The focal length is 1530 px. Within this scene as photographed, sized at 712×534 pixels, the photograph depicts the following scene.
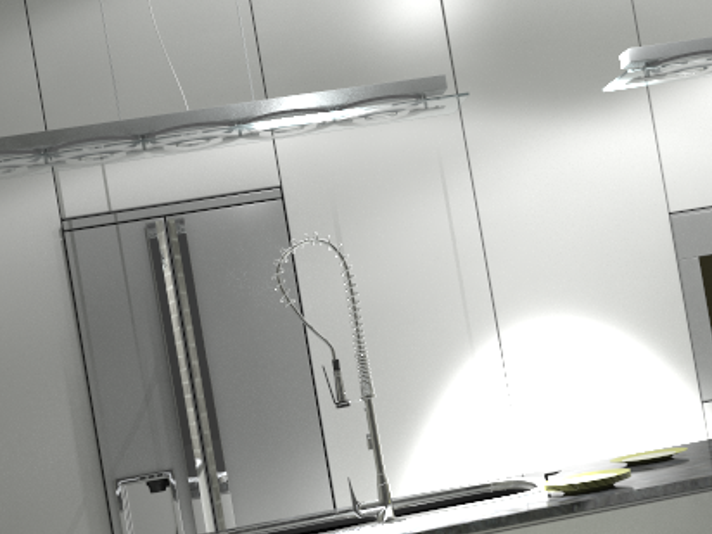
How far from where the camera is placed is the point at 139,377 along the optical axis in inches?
209

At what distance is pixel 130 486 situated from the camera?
17.7 ft

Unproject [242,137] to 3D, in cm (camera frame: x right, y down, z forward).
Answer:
(-30, -35, 422)

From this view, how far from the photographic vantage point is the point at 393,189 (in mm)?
5452

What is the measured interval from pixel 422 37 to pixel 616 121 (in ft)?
2.51

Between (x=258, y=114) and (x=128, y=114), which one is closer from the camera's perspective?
(x=258, y=114)

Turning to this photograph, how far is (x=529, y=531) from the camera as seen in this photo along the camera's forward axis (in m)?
3.50

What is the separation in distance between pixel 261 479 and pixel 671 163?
6.11 feet

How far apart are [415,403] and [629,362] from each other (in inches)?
31.2

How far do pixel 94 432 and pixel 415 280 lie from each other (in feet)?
4.02

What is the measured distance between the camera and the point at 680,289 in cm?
551

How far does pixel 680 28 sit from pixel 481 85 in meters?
0.78

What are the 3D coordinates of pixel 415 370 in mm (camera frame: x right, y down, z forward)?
(212, 367, 5413)

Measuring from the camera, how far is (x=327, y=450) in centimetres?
537

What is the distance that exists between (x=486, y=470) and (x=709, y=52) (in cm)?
185

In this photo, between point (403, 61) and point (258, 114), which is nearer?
point (258, 114)

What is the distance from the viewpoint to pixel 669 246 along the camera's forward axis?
5.52 meters

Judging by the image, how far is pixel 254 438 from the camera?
209 inches

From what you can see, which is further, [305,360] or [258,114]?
[305,360]

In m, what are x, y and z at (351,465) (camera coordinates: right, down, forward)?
(-0.01, 0.70, 5.37)

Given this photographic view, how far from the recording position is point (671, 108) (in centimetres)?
555
